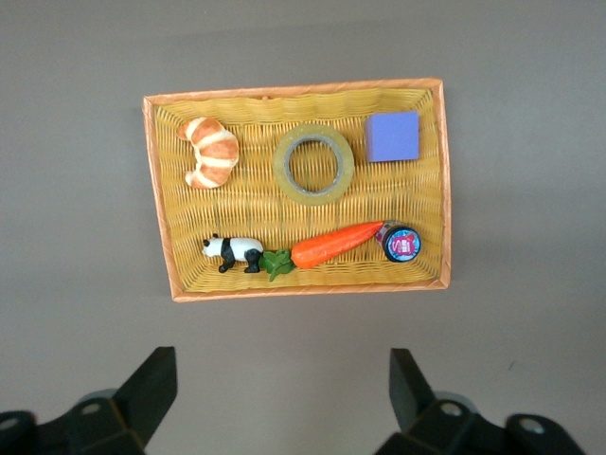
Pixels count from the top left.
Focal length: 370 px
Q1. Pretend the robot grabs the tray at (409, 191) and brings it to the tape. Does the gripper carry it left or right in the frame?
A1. Left

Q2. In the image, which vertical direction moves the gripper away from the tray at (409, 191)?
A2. Down

